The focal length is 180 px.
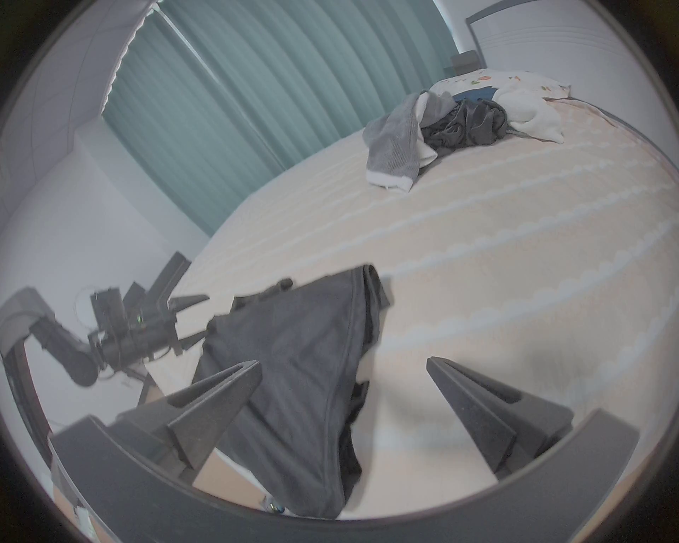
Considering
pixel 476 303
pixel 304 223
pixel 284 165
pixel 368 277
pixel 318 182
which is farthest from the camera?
pixel 284 165

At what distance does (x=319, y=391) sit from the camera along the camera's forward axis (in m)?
0.139

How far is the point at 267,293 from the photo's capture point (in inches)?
10.47

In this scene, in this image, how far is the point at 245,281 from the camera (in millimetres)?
382

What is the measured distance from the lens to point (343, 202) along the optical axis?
371 mm

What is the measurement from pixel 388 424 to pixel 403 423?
0.012 m

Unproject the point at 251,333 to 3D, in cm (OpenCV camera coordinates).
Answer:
(-11.7, 8.2, 22.4)

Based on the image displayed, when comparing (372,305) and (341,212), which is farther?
(341,212)

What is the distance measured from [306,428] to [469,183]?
0.354 metres

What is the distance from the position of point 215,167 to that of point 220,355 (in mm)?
2081

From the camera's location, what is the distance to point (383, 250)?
22.8 centimetres

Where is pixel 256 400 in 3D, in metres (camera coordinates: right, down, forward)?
(-0.086, 0.134, 0.158)

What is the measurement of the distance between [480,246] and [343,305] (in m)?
0.155

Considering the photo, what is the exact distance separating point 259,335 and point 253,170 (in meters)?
1.886

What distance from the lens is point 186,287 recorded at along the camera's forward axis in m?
0.711

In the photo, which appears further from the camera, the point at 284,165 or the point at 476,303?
the point at 284,165

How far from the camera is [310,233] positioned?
359 mm

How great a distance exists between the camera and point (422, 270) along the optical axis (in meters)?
0.181

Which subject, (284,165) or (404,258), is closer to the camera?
(404,258)

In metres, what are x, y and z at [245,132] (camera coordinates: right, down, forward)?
(-0.832, -1.232, 1.272)

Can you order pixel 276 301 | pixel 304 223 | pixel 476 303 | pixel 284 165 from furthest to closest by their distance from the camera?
pixel 284 165 > pixel 304 223 > pixel 276 301 > pixel 476 303

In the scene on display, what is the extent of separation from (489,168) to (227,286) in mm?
603

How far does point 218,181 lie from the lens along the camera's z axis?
165.0 cm
